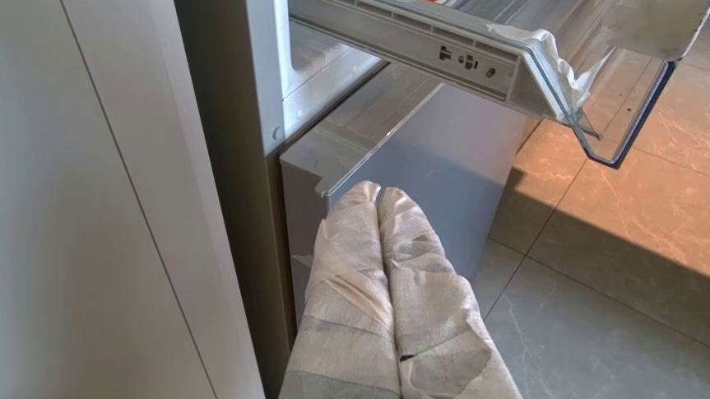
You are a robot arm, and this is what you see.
Question: Next: the surface at (518, 193) or the surface at (107, 303), which is closer to the camera? Return JSON.
Answer: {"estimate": "surface at (107, 303)"}

Question: Next: the surface at (376, 82) or the surface at (147, 255), which is closer to the camera? Return JSON.
Answer: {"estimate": "surface at (147, 255)"}

Question: Next: the surface at (70, 395) or the surface at (257, 226), which is closer to the camera? Return JSON.
Answer: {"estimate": "surface at (70, 395)"}

